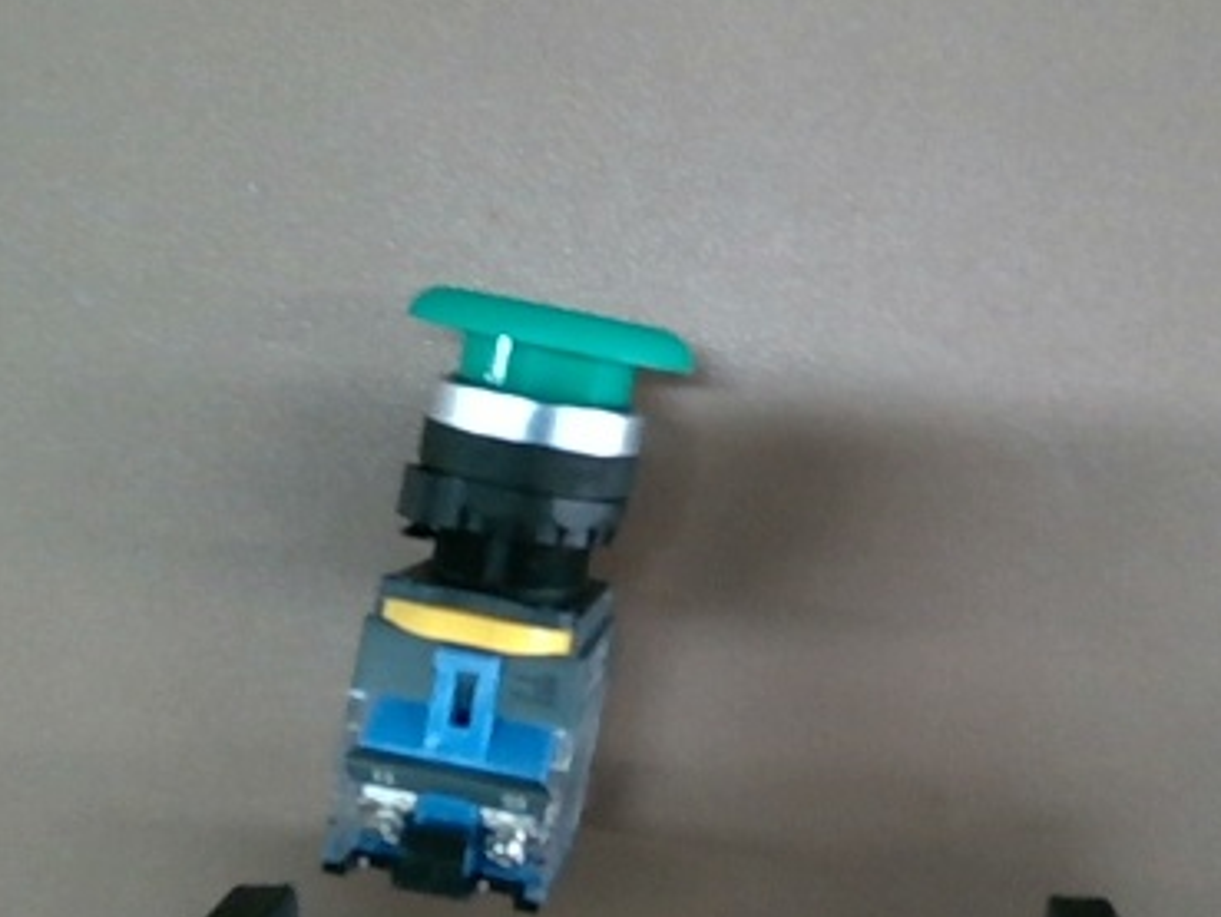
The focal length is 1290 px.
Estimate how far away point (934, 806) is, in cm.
19.7
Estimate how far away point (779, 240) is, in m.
0.193
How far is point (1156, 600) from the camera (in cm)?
19.6
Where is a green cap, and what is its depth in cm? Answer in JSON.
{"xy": [531, 349], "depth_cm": 16.4}
